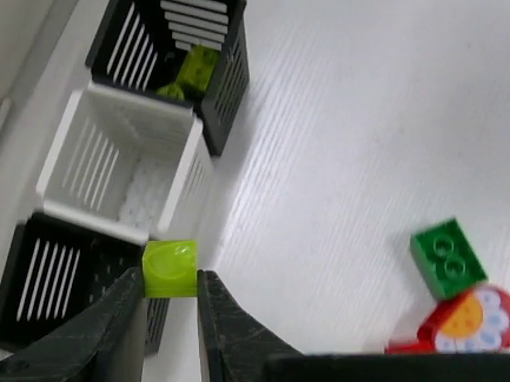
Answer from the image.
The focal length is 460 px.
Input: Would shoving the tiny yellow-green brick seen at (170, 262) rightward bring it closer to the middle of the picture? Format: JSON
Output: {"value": "yes"}
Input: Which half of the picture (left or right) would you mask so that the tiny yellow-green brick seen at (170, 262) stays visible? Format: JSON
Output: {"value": "right"}
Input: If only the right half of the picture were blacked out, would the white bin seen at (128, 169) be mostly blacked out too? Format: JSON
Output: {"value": "no"}
